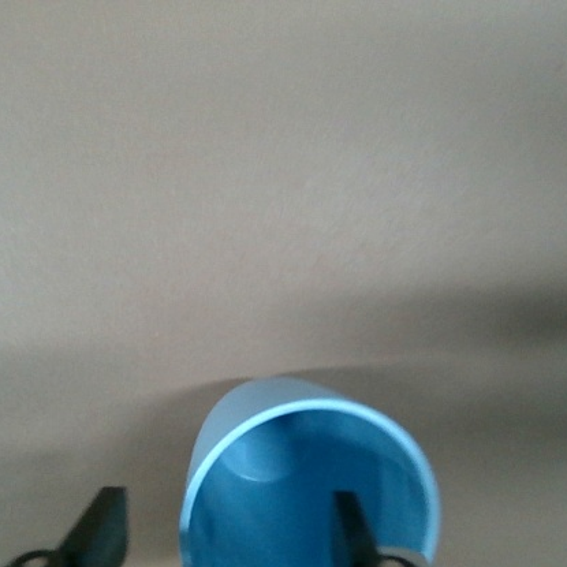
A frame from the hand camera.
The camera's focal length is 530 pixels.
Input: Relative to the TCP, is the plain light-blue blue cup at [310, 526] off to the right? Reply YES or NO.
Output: YES
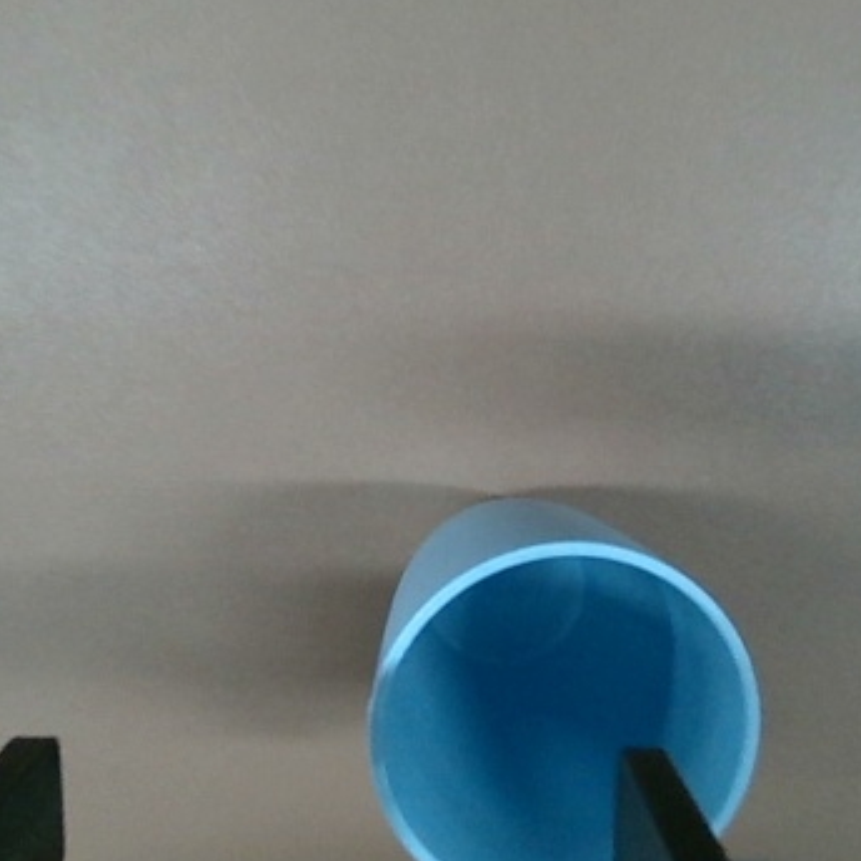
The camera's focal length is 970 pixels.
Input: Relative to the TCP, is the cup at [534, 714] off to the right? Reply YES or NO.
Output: YES
